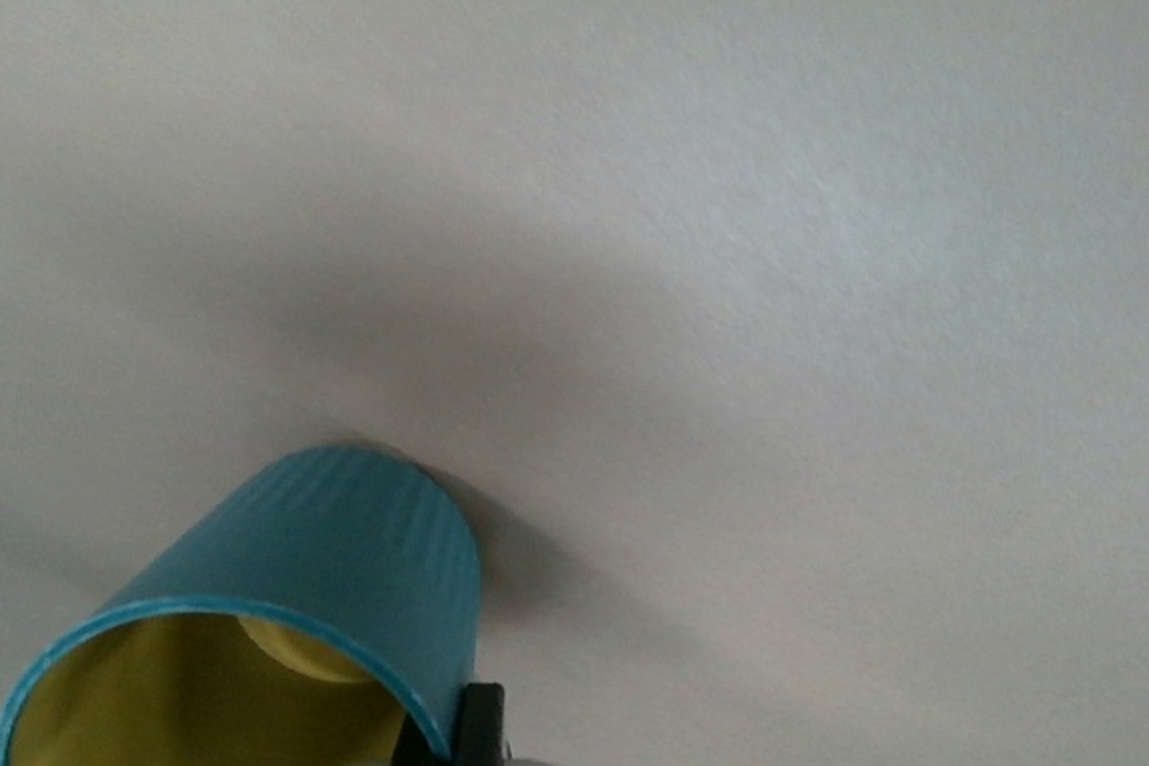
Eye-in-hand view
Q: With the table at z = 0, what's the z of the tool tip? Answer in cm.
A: 5.9 centimetres.
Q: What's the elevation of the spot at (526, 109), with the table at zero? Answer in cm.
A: 0.0 centimetres.
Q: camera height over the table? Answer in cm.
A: 20.1 centimetres.
